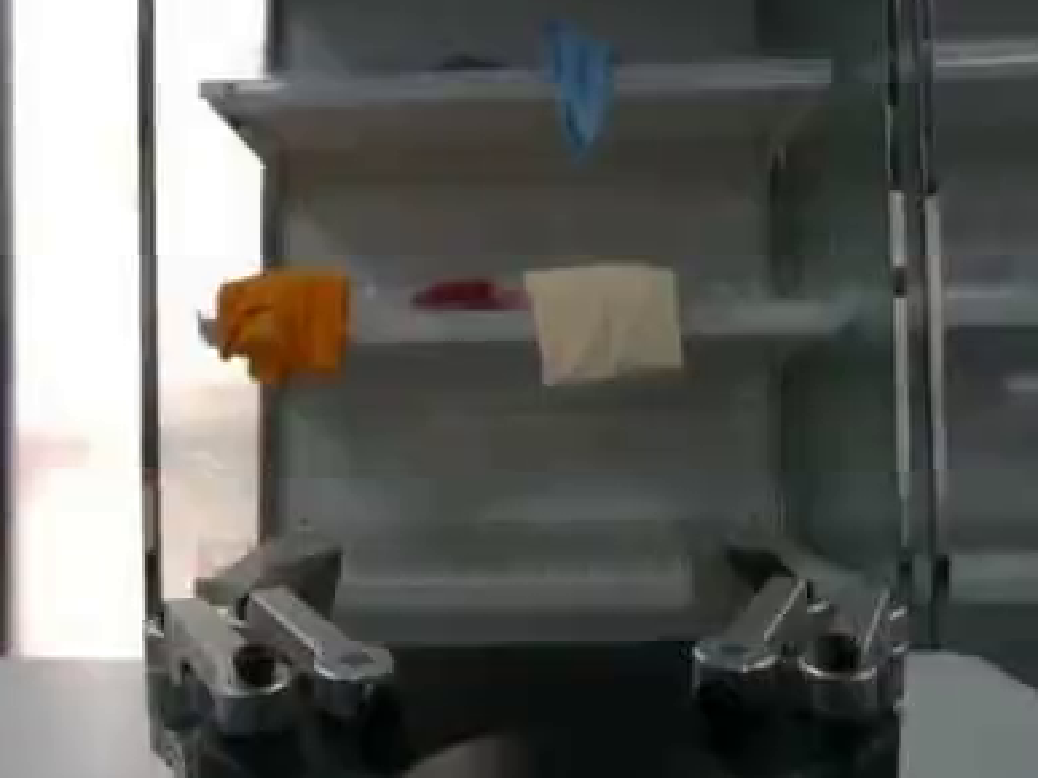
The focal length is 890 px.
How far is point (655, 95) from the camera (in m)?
1.241
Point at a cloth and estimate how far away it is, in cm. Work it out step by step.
Position in the image: (607, 323)
Edge pixels: (537, 329), (678, 313)
Size in pixels = sqrt((678 - 537)^2 + (329 - 313)^2) = 142 px
Real size ≈ 18.9 cm
Distance from the camera = focal length * real size / size in pixels = 890 * 18.9 / 142 = 118.5 cm
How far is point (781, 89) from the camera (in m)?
1.231
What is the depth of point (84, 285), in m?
1.877
